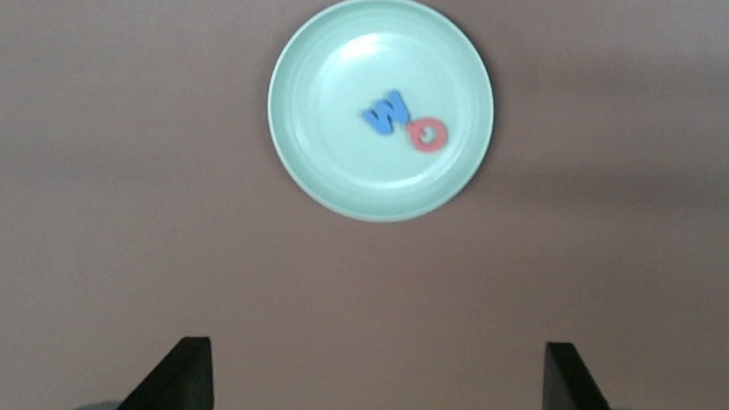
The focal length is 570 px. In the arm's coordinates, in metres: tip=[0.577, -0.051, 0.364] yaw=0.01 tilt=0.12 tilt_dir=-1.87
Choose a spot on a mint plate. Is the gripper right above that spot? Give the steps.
Mint plate: pixel (338, 80)
Where the gripper would land: (418, 145)
Gap right in the image ≈ -0.071 m
Gap up in the image ≈ 0.061 m
Image right, in the arm's axes = (cos(yaw), sin(yaw)) = (cos(0.01), sin(0.01)) = (1.000, 0.010)
Image up, in the arm's axes = (-sin(yaw), cos(yaw)) = (-0.010, 1.000)
Move = gap right × image right + gap up × image up = -0.071 × (1.000, 0.010) + 0.061 × (-0.010, 1.000) = (-0.072, 0.060) m
Goal = tip + move = (0.577, -0.051) + (-0.072, 0.060) = (0.505, 0.009) m
Length of the move = √((-0.072)² + 0.060²) = 0.094 m
Lined up (within 0.02 m)? 0.094 ≥ 0.02, so no
